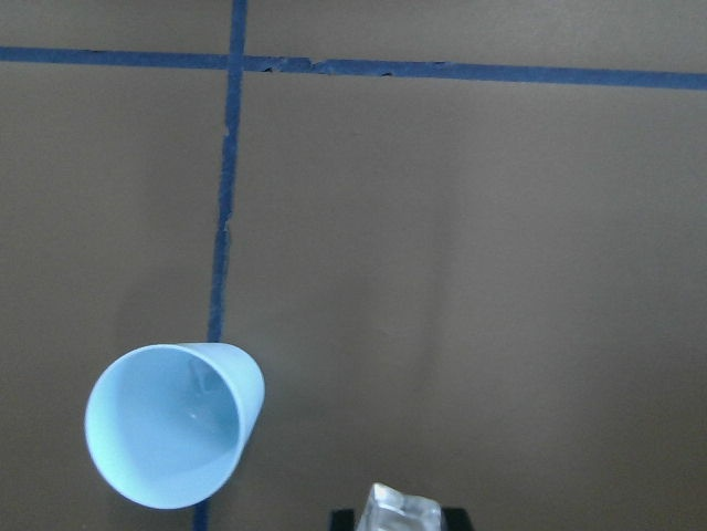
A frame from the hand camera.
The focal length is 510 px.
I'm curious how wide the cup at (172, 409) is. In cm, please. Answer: About 8.0 centimetres.
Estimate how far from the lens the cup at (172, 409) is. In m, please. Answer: About 0.309 metres from the camera.
